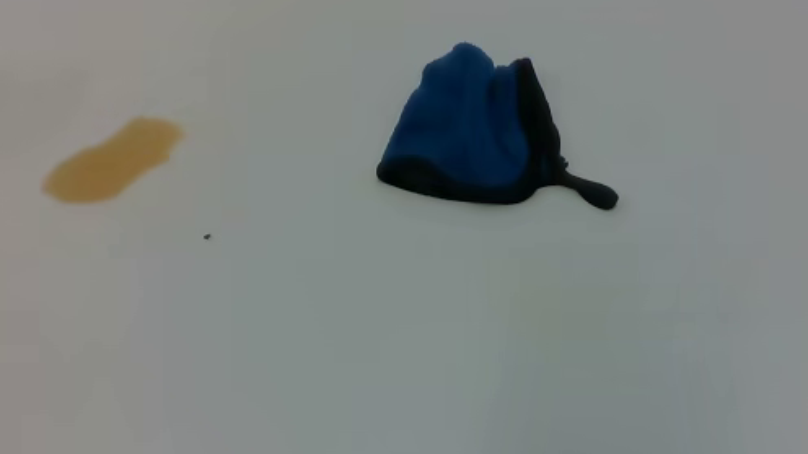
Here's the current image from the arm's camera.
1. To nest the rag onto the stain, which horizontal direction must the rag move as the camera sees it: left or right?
left
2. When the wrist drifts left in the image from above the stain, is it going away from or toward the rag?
away from
